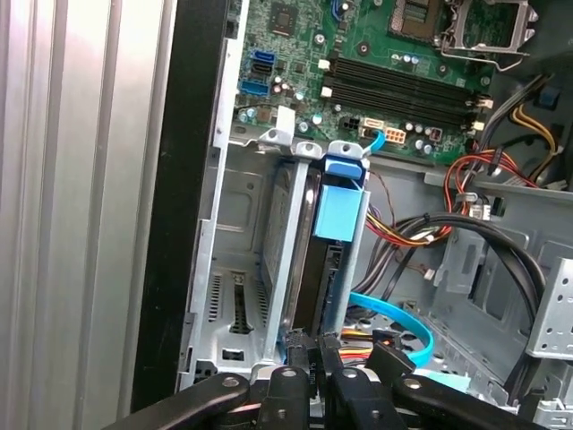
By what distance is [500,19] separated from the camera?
1.055ft

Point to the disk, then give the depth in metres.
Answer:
(313, 260), 0.189 metres

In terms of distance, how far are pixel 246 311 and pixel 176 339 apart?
0.314ft

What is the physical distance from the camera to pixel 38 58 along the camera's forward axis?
0.948 ft

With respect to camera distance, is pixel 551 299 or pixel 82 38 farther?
pixel 82 38

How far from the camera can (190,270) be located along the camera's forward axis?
0.158 metres

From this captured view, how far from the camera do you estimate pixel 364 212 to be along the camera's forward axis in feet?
0.633

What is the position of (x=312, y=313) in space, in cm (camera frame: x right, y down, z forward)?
(1.4, 5.2, 19.4)

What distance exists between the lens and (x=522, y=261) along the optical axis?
0.253 metres

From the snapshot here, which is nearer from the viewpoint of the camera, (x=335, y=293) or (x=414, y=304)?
(x=335, y=293)

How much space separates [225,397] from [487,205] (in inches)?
11.40

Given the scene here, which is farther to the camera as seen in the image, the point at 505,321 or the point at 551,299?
the point at 505,321

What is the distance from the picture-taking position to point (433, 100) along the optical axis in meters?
0.322

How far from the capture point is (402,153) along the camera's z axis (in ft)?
1.100

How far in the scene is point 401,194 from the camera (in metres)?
0.353

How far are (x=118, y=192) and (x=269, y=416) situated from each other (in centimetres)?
28.4

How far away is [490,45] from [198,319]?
0.344 metres

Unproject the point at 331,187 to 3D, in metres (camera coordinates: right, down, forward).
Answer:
(0.023, -0.016, 0.178)
